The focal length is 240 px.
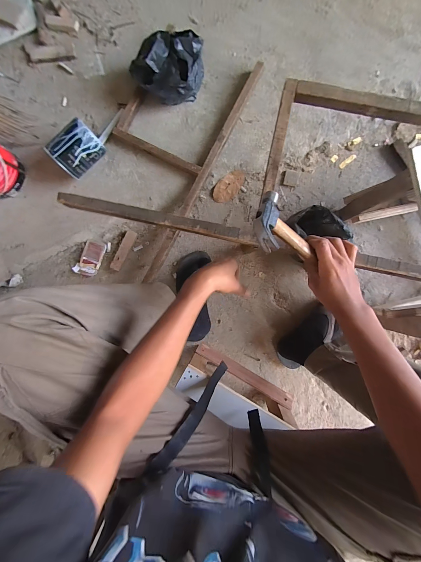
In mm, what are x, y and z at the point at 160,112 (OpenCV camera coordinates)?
(-155, -519, 736)

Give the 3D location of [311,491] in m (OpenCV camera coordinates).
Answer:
(0.158, 0.328, 0.372)

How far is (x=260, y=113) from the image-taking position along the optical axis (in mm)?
716

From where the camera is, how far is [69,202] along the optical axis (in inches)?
18.78

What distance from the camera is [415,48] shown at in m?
0.697

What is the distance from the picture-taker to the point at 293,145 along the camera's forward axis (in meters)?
0.720

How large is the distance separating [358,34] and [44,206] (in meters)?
1.085

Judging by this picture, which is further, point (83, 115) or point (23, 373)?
point (83, 115)

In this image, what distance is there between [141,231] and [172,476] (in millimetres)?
634

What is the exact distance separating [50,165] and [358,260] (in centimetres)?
89.3

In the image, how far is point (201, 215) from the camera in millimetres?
753

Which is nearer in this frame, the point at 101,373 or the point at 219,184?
the point at 101,373

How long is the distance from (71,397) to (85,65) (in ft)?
3.149

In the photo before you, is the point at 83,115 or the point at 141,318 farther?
the point at 83,115

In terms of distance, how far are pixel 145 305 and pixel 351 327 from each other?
38.3 centimetres

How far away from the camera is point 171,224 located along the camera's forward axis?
0.456 metres

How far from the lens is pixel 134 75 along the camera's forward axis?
26.10 inches

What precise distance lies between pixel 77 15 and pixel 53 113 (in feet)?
1.059

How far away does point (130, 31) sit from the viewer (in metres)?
0.750

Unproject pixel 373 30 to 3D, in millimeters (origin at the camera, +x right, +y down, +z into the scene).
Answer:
(483, -741, 705)

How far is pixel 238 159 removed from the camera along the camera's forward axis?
2.368 ft
